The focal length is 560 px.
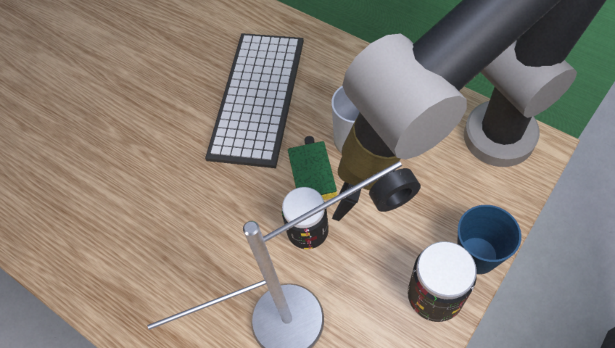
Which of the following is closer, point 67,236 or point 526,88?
point 526,88

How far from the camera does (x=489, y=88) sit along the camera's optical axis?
1.48m

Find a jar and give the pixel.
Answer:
(442, 281)

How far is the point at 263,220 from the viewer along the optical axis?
0.96m

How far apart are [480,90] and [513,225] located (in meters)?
0.76

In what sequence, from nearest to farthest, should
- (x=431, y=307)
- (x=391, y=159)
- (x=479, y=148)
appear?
(x=391, y=159) < (x=431, y=307) < (x=479, y=148)

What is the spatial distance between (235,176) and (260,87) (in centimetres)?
18.9

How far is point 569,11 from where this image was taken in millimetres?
721

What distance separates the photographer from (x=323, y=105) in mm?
1067

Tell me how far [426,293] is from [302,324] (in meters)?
0.20

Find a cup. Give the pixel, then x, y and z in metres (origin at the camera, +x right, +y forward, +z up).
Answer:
(489, 235), at (0.289, 0.895, -0.099)

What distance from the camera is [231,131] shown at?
1033mm

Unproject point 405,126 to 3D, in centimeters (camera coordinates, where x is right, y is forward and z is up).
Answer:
(9.9, 56.6, 4.8)

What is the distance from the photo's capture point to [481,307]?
2.826 ft

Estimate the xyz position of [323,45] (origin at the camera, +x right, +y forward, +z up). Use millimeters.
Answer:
(33, 1140, 261)

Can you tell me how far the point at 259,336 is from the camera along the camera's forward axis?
85.1 centimetres

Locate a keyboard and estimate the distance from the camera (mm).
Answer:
(256, 101), 1062 mm

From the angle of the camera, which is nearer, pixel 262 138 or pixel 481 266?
pixel 481 266

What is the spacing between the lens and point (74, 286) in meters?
0.93

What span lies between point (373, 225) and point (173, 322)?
358mm
